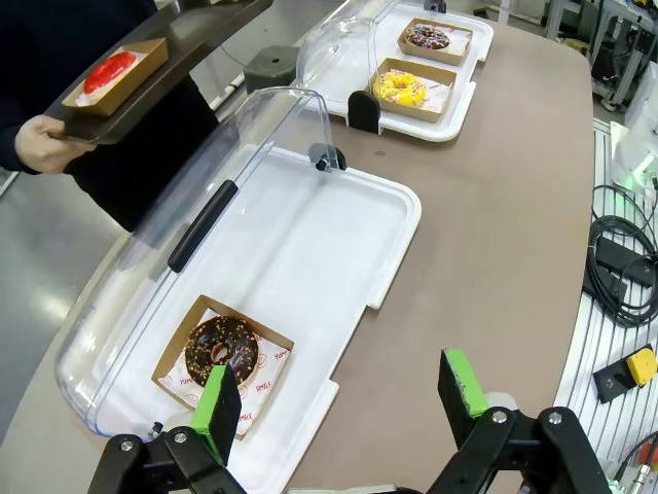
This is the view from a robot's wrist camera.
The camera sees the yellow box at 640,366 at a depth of 0.451 meters.
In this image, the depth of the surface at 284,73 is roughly 1.506 meters.
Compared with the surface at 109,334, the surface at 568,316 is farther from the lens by 0.133 meters.
